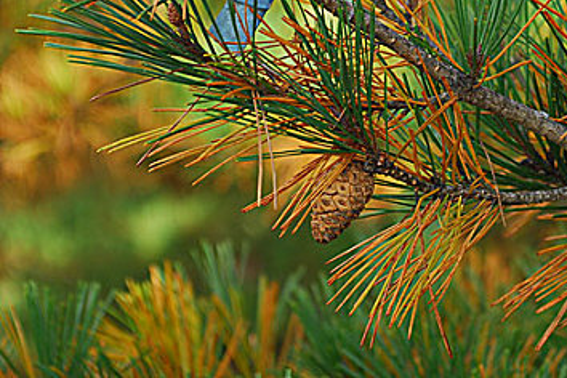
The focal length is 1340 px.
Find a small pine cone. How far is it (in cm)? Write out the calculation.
Location: (341, 202)
Edges: (314, 239), (364, 170)
Apparent span = sqrt((364 - 314)^2 + (239 - 170)^2) = 85 px
Physical span: about 4.6 cm
Depth = focal length * physical span / apparent span = 1340 * 4.6 / 85 = 72.5 cm
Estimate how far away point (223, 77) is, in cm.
69.8
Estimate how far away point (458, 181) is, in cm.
78.5
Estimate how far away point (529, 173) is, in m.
0.841
